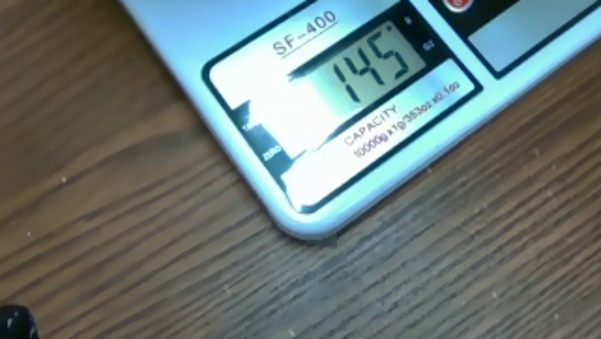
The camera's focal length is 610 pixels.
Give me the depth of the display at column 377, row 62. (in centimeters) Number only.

18.6

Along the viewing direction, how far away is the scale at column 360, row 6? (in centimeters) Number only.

19.1

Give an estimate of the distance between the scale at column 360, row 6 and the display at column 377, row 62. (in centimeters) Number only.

2.0

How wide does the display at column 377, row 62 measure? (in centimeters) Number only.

1.9

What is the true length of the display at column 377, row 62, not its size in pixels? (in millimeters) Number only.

32

